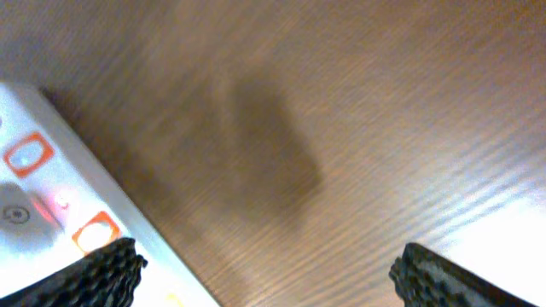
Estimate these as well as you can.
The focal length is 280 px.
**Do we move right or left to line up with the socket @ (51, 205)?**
left

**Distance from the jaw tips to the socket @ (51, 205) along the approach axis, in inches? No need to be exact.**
2

